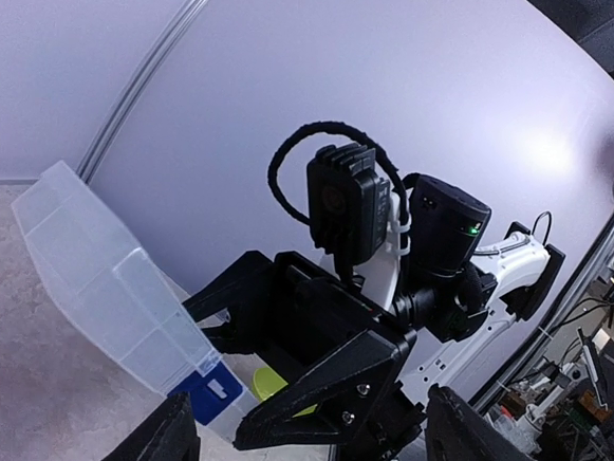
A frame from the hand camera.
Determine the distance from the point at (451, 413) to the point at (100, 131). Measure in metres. 0.86 metres
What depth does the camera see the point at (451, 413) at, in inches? 3 inches
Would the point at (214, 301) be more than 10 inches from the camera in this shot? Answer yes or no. no
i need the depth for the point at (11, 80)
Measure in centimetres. 42 centimetres
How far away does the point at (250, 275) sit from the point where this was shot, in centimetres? 21 centimetres
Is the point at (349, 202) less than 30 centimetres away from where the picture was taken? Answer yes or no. yes
